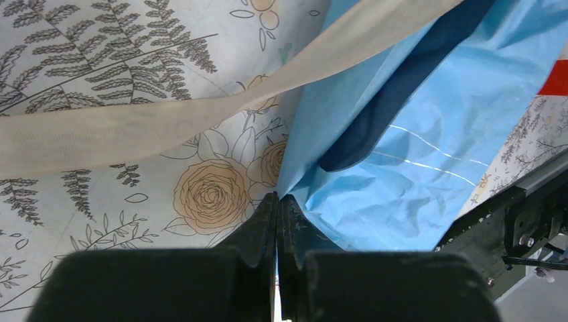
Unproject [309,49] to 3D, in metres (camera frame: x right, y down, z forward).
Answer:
(0.011, -0.050, 0.125)

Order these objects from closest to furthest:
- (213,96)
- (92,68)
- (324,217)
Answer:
(92,68), (213,96), (324,217)

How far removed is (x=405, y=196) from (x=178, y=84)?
13.8 centimetres

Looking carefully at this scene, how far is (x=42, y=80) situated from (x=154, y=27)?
4.6 cm

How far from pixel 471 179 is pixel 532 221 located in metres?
0.182

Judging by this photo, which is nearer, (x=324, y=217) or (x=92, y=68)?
(x=92, y=68)

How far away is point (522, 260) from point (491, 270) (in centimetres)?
3.8

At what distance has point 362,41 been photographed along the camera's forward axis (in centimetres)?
12.0

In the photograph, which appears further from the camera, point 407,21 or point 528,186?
point 528,186

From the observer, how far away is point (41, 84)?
10.8 centimetres

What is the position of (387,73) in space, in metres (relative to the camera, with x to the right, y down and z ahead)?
(0.043, -0.038, 0.121)

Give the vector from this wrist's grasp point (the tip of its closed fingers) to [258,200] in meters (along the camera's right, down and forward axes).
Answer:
(-0.013, 0.001, 0.011)

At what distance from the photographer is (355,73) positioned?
0.123 metres

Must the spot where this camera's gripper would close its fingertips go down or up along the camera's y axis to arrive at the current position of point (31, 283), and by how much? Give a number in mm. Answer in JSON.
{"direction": "down", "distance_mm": 33}

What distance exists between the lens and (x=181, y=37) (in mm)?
124

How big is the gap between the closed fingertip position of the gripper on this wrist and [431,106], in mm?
94

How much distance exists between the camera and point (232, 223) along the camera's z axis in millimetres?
157

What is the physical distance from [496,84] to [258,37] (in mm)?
127

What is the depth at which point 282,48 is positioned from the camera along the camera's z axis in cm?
14.4

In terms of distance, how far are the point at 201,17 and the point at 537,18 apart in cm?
15.5

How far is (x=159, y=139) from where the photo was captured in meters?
0.130

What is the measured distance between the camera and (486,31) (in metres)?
0.132

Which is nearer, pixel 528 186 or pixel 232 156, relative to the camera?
pixel 232 156

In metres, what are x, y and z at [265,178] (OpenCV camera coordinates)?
(-0.011, 0.008, 0.159)

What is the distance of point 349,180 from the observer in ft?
0.518

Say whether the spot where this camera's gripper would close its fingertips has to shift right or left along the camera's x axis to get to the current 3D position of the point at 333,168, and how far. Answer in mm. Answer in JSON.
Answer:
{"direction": "right", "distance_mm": 25}

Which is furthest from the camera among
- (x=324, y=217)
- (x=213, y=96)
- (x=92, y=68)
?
(x=324, y=217)
